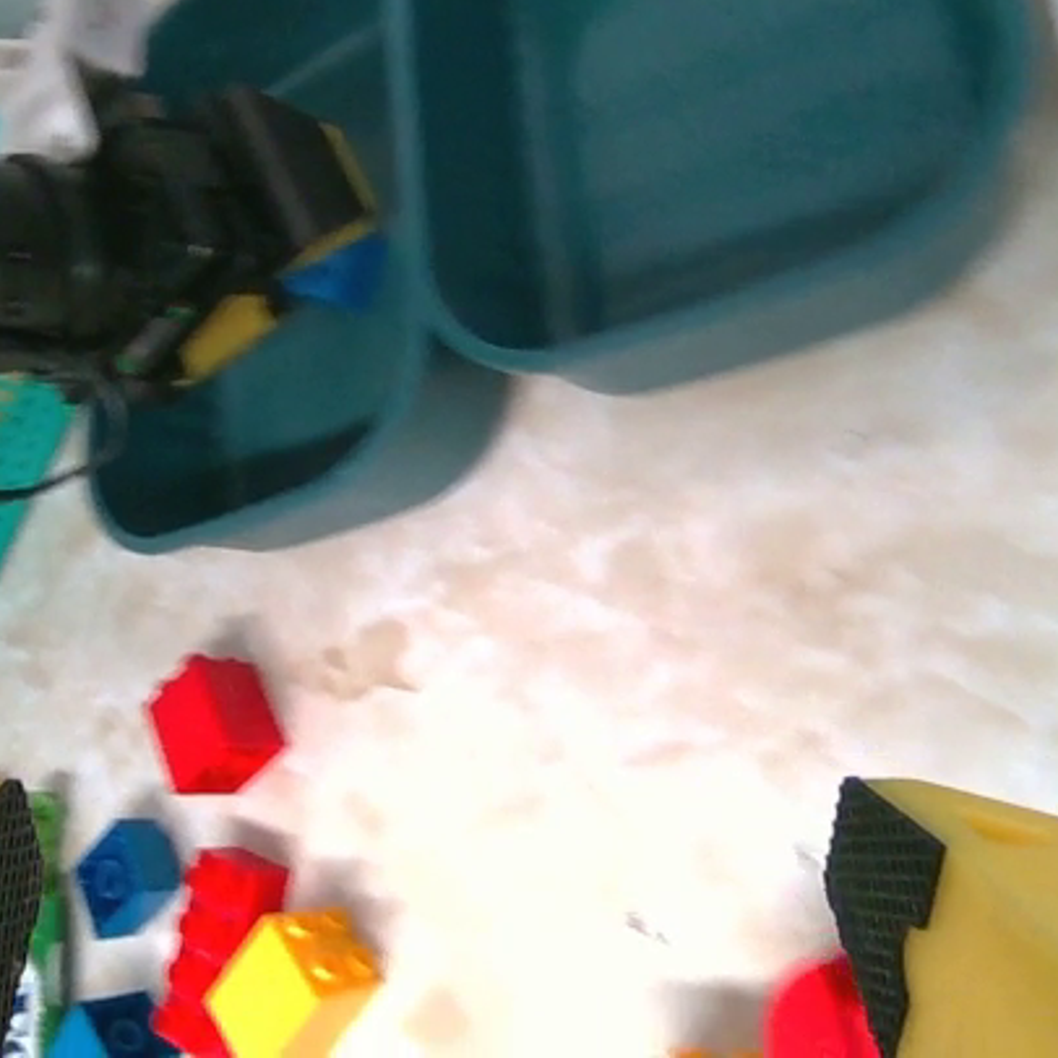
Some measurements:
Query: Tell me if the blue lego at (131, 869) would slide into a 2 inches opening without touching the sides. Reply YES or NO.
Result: YES
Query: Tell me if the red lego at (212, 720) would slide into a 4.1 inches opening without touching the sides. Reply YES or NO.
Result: YES
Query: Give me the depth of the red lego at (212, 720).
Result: The red lego at (212, 720) sits about 14.2 inches away.
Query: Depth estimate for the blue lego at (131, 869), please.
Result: Its depth is about 14.9 inches.
